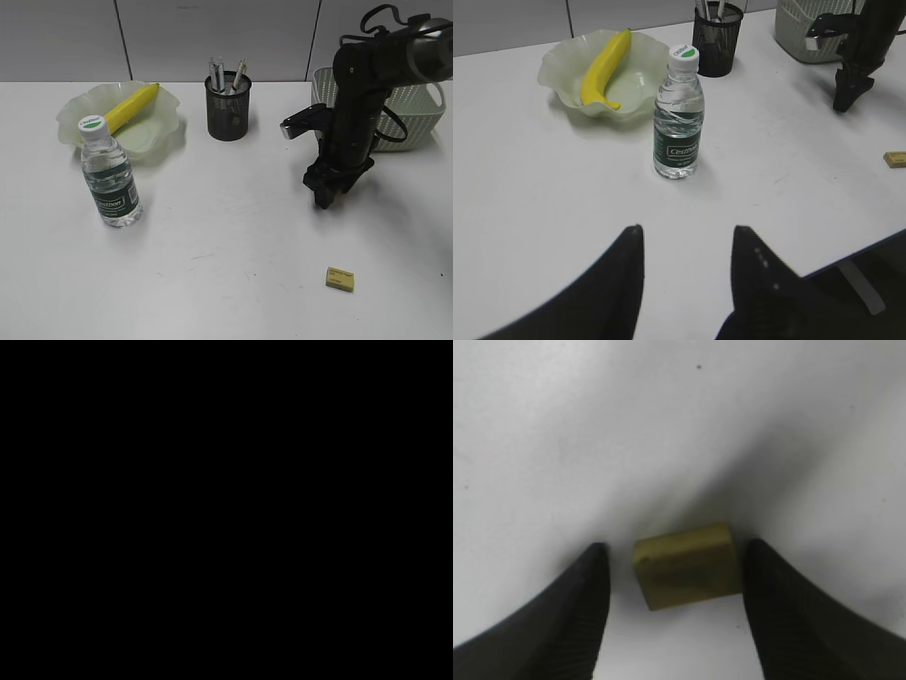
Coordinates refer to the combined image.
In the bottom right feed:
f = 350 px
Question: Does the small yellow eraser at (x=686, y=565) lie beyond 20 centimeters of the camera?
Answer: no

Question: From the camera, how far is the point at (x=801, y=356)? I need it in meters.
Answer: about 0.093 meters

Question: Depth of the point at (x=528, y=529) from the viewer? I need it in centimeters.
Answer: about 11.4 centimeters

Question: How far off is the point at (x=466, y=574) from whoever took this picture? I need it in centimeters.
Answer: about 12.2 centimeters

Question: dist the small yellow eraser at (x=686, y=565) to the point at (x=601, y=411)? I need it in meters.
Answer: about 0.052 meters

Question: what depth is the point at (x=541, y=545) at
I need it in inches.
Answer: about 4.6 inches

